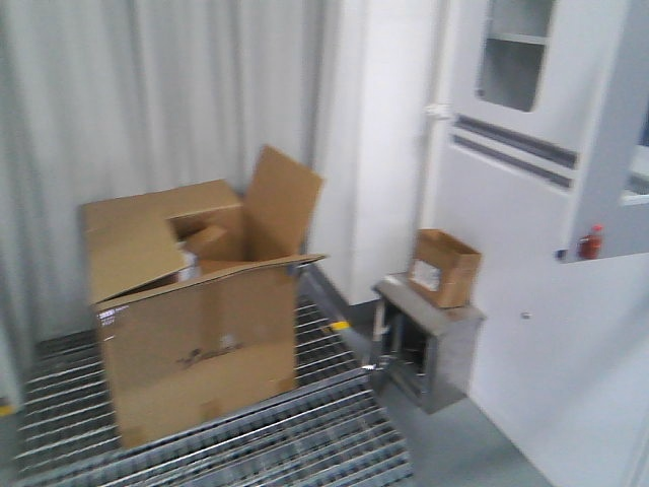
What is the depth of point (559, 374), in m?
1.433
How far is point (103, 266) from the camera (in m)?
1.850
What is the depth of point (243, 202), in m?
1.728
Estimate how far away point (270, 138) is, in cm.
172.4
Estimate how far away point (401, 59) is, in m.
1.745
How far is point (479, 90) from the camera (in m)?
1.550
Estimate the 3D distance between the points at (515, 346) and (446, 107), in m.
0.830
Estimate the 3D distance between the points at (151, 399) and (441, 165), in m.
1.228
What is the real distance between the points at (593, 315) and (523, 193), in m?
0.387
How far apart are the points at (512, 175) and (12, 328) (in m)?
1.700
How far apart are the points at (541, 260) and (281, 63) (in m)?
1.047
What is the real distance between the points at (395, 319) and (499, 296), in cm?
34.5
